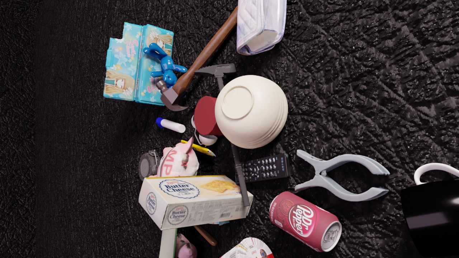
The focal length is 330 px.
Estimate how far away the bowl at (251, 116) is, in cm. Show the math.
Edges: (214, 111), (288, 111)
Real span ≈ 14.4 cm
Span in pixels = 288 − 214 = 74 px
Depth = focal length × real span / span in pixels = 330 × 14.4 / 74 = 64.2 cm
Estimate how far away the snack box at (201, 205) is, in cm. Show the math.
Edges: (139, 203), (242, 199)
Real span ≈ 20.8 cm
Span in pixels = √((242 − 139)² + (203 − 199)²) = 103 px
Depth = focal length × real span / span in pixels = 330 × 20.8 / 103 = 66.6 cm
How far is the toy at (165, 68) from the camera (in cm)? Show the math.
Edges: (143, 50), (177, 79)
Real span ≈ 12.8 cm
Span in pixels = √((177 − 143)² + (79 − 50)²) = 45 px
Depth = focal length × real span / span in pixels = 330 × 12.8 / 45 = 93.9 cm
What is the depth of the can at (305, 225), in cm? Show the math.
Edges: (270, 204), (339, 239)
Real span ≈ 13.0 cm
Span in pixels = √((339 − 270)² + (239 − 204)²) = 77 px
Depth = focal length × real span / span in pixels = 330 × 13.0 / 77 = 55.7 cm
